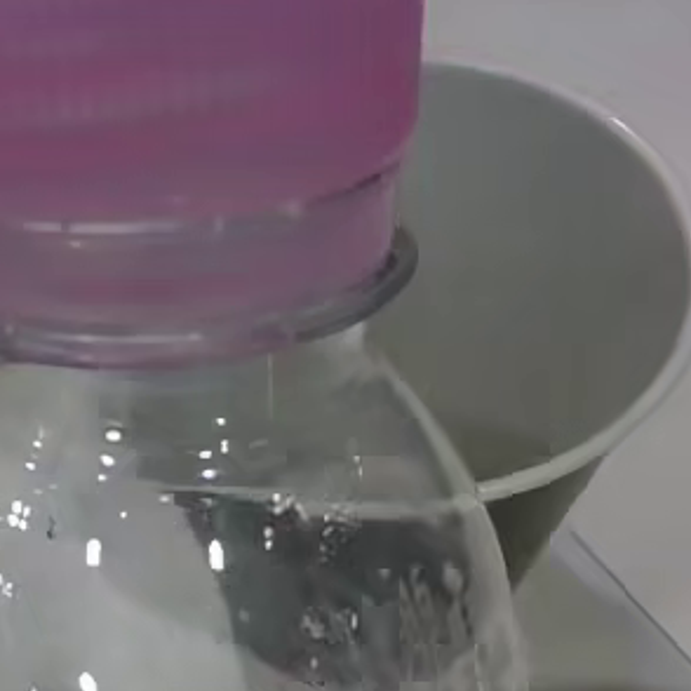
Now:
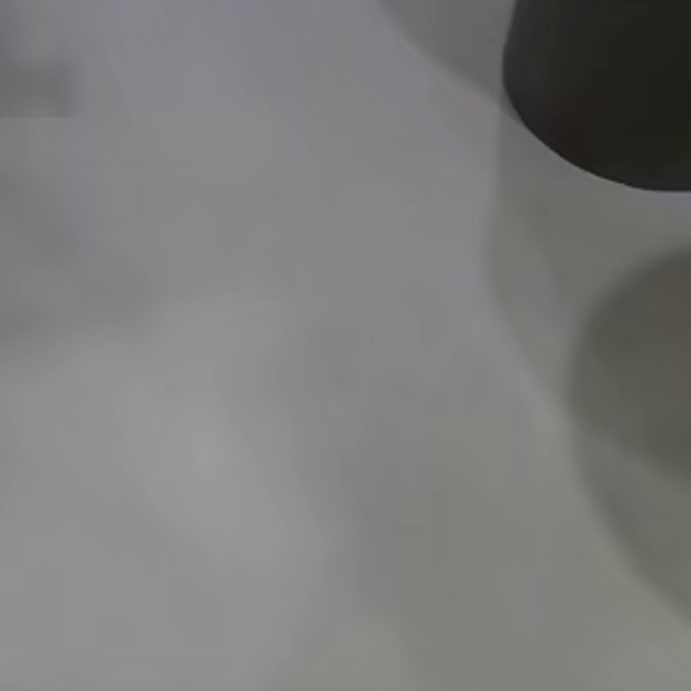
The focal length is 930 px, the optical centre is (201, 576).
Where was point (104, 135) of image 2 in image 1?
out of view
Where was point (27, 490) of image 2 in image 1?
out of view
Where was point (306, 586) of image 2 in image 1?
out of view
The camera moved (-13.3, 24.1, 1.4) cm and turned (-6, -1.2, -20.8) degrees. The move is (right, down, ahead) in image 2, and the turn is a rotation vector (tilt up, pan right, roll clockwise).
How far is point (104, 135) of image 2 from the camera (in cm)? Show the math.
In image 1: out of view, so can't triangulate
Depth by eye ~ 46.7 cm
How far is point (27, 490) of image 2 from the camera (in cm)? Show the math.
In image 1: out of view, so can't triangulate
Depth by eye ~ 38.9 cm
